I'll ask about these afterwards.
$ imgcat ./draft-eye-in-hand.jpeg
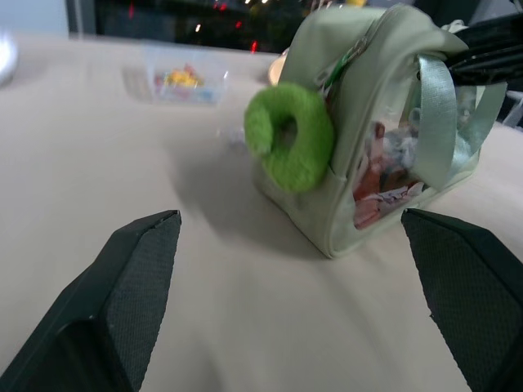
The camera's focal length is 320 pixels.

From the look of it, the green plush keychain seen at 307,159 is 19.1 cm from the camera.
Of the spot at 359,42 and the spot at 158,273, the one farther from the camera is the spot at 359,42.
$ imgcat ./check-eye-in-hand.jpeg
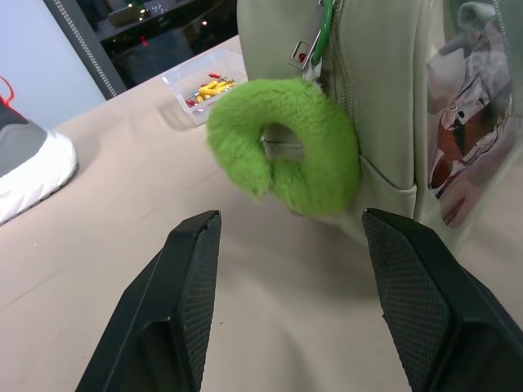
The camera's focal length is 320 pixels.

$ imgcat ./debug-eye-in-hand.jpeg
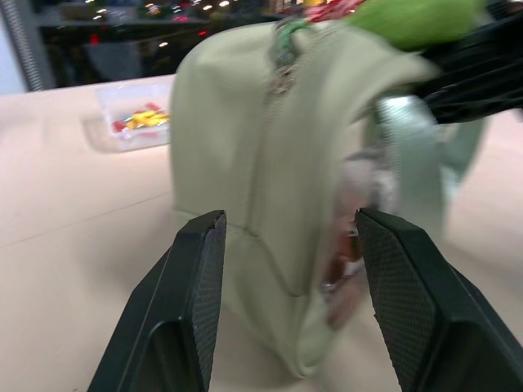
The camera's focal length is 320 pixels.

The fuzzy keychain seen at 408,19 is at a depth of 11.9 cm.
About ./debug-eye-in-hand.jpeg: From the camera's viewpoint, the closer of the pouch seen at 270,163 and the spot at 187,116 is the pouch seen at 270,163.
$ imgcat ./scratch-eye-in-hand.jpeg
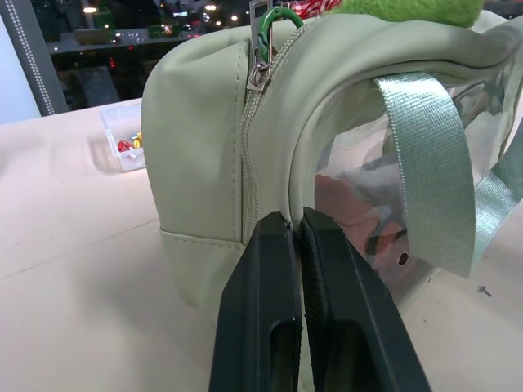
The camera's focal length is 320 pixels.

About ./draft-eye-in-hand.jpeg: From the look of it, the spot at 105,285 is 6.1 cm from the camera.
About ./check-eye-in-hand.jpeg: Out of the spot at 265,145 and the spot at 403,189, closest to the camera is the spot at 403,189.
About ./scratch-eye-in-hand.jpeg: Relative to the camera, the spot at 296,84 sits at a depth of 9.3 cm.
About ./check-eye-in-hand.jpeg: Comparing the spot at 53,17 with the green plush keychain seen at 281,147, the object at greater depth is the spot at 53,17.
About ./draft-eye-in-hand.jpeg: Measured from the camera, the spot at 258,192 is 27.5 cm away.
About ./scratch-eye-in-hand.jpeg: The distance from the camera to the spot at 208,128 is 12.9 cm.
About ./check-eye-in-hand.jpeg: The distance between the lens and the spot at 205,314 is 7.5 cm.
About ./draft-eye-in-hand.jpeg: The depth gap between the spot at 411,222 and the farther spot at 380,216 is 14.4 cm.
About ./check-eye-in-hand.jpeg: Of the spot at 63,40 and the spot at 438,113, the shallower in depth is the spot at 438,113.
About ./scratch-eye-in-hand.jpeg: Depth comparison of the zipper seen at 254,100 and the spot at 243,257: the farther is the zipper seen at 254,100.
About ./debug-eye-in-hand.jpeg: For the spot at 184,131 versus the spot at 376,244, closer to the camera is the spot at 376,244.
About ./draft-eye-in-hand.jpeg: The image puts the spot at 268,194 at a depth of 26.9 cm.
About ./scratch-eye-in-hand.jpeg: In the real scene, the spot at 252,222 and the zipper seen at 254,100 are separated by 4.7 cm, point to point.
